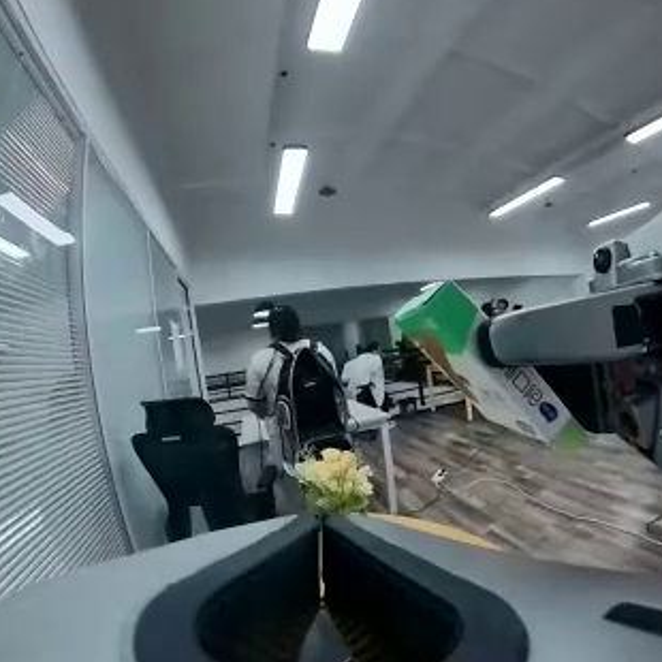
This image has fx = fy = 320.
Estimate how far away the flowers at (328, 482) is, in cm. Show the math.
Real size ≈ 12.8 cm
Edge pixels: (300, 486), (372, 478)
Size in pixels = √((372 − 300)² + (486 − 478)²) = 72 px
Depth = focal length × real size ÷ size in pixels = 320 × 12.8 ÷ 72 = 56.9 cm
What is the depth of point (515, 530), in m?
1.67
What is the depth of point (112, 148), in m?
1.45
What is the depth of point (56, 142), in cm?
89.0
